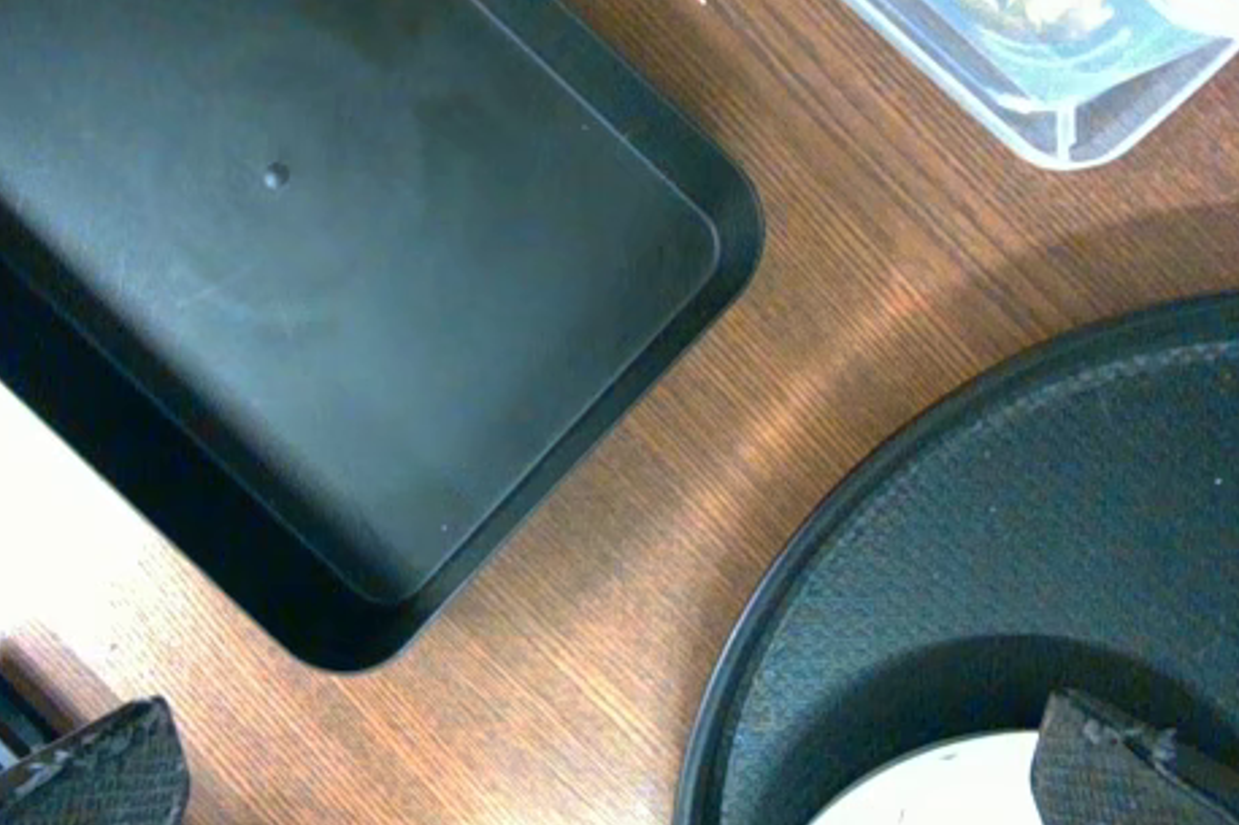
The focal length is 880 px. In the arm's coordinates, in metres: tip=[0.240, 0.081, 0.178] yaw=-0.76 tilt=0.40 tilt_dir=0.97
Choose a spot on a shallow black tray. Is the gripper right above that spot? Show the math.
Shallow black tray: at (377, 231)
Spot straight below the gripper: (651, 497)
Error right in the image ≈ -0.088 m
Error up in the image ≈ 0.084 m
Image right, in the arm's axes = (cos(yaw), sin(yaw)) = (cos(-0.76), sin(-0.76)) = (0.725, -0.689)
Image up, in the arm's axes = (-sin(yaw), cos(yaw)) = (0.689, 0.725)
Move = error right * image right + error up * image up = -0.088 * (0.725, -0.689) + 0.084 * (0.689, 0.725) = (-0.006, 0.122) m
New position = tip + move = (0.240, 0.081) + (-0.006, 0.122) = (0.234, 0.203) m
Distance to move = sqrt((-0.006)^2 + 0.122^2) = 0.122 m
Lined up (within 0.02 m)? 0.122 >= 0.02, so no
